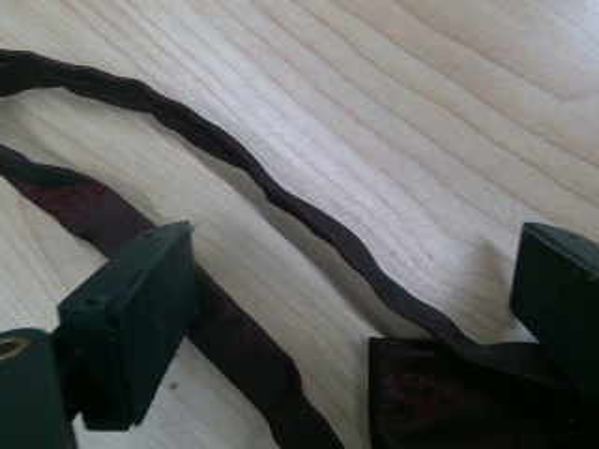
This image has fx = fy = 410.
depth from camera for point (201, 268)
Round it. 4 inches
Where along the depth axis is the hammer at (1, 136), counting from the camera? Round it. not found
Estimate the distance from the camera to the dark maroon strap at (234, 156). Round it. 4 inches
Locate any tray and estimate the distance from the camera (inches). no tray in this image
